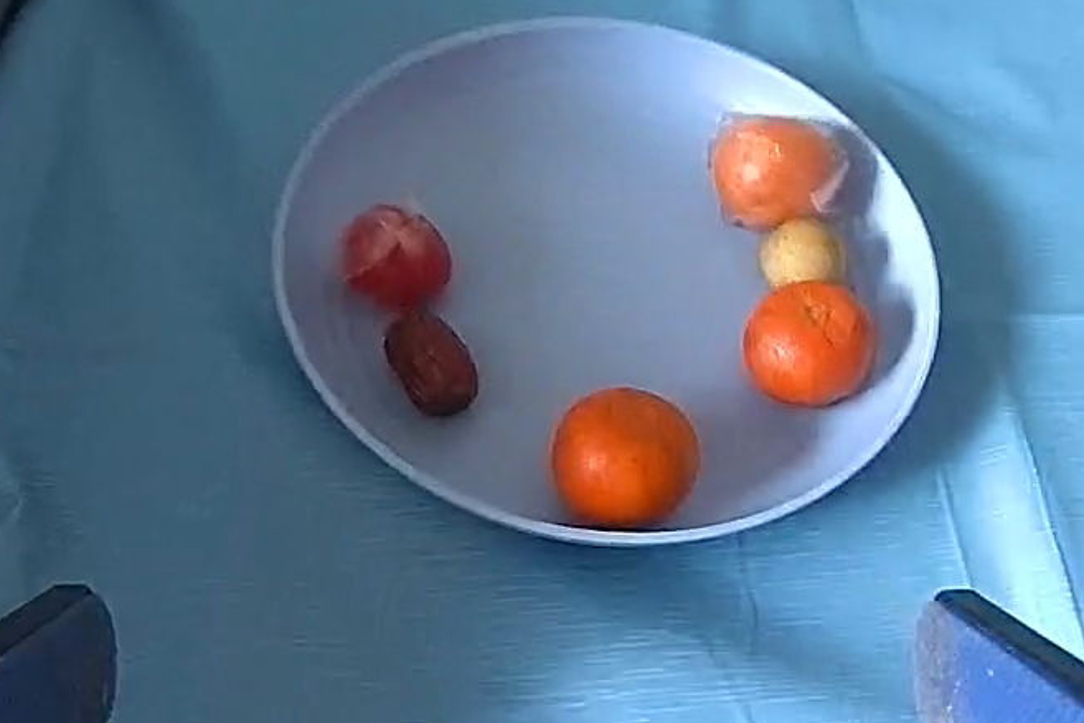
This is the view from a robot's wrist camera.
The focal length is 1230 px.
Query: If the orange fruit at pixel x=626, y=456 and the red fruit at pixel x=396, y=263 swapped places, which way would the red fruit at pixel x=396, y=263 have to move across the image, right or left?
Result: Right
Query: If the red fruit at pixel x=396, y=263 slid into the orange fruit at pixel x=626, y=456, which way would the orange fruit at pixel x=626, y=456 get knocked from the camera's view, right or left?
Result: Right
